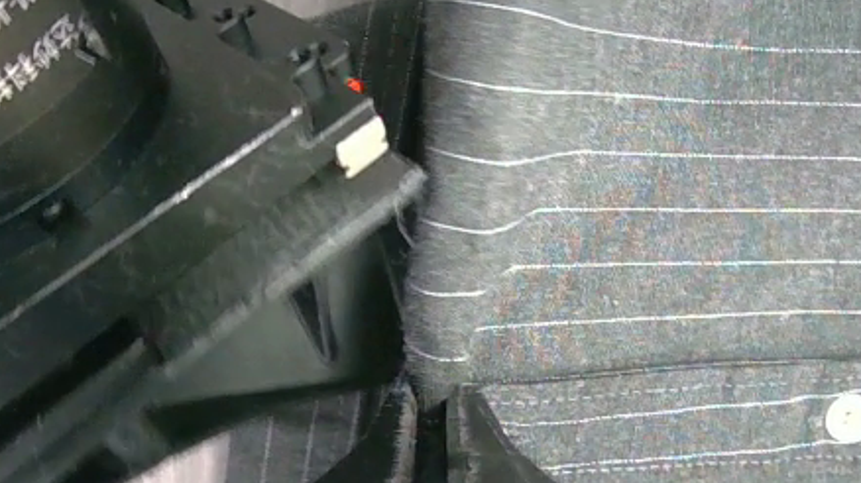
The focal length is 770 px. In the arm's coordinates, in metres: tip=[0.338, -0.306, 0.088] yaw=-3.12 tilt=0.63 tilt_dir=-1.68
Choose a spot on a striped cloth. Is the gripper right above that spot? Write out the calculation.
Striped cloth: pixel (753, 101)
Going straight down, the gripper lands at: (430, 363)
Offset right in the image ~ 0.085 m
Offset up in the image ~ 0.056 m
Image right, in the arm's axes = (cos(yaw), sin(yaw)) = (cos(-3.12), sin(-3.12)) = (-1.000, -0.022)
Image up, in the arm's axes = (-sin(yaw), cos(yaw)) = (0.022, -1.000)
Move = offset right * image right + offset up * image up = 0.085 * (-1.000, -0.022) + 0.056 * (0.022, -1.000) = (-0.084, -0.058) m
Goal = tip + move = (0.338, -0.306) + (-0.084, -0.058) = (0.254, -0.364) m
Distance to move = sqrt((-0.084)**2 + (-0.058)**2) = 0.102 m
Lined up (within 0.02 m)? 0.102 >= 0.02, so no
